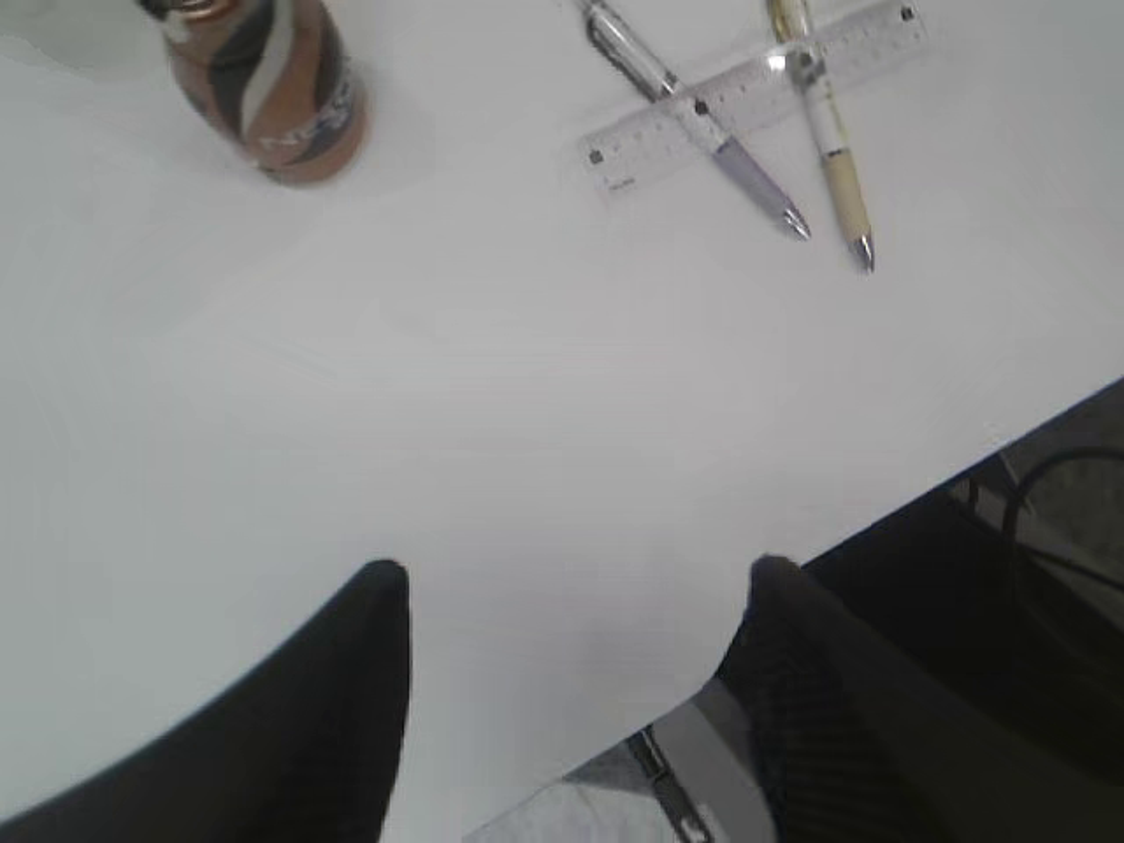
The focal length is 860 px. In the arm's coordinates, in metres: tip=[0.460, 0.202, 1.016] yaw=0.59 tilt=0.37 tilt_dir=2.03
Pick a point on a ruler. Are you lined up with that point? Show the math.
Ruler: at (615, 155)
Going straight down, the gripper lands at: (542, 468)
Offset right in the image ≈ 0.031 m
Offset up in the image ≈ 0.134 m
Image right, in the arm's axes = (cos(yaw), sin(yaw)) = (cos(0.59), sin(0.59)) = (0.831, 0.556)
Image up, in the arm's axes = (-sin(yaw), cos(yaw)) = (-0.556, 0.831)
Move = offset right × image right + offset up × image up = 0.031 × (0.831, 0.556) + 0.134 × (-0.556, 0.831) = (-0.049, 0.129) m
Goal = tip + move = (0.460, 0.202) + (-0.049, 0.129) = (0.411, 0.331) m
Distance to move = √((-0.049)² + 0.129²) = 0.138 m
Lined up (within 0.02 m)? 0.138 ≥ 0.02, so no
